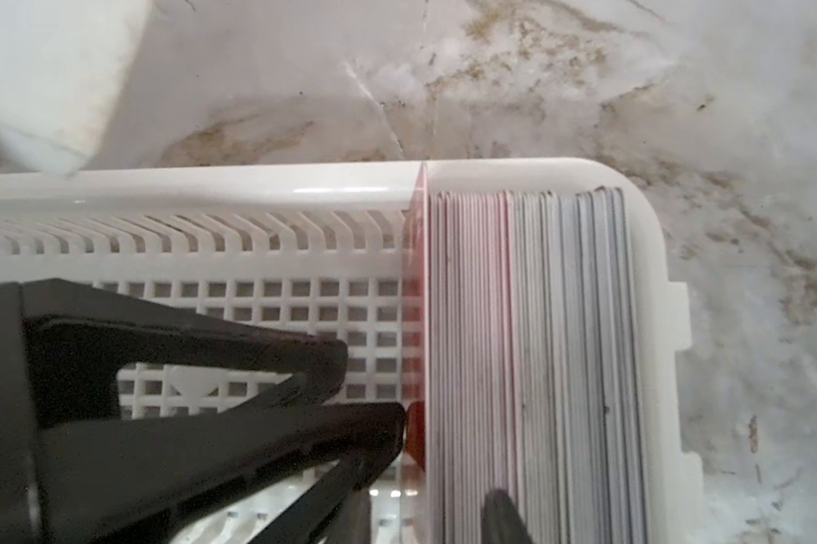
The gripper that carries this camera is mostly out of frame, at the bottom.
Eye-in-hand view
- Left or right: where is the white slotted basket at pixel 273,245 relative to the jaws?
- Left.
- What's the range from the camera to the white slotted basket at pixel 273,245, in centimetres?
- 17.8 centimeters.
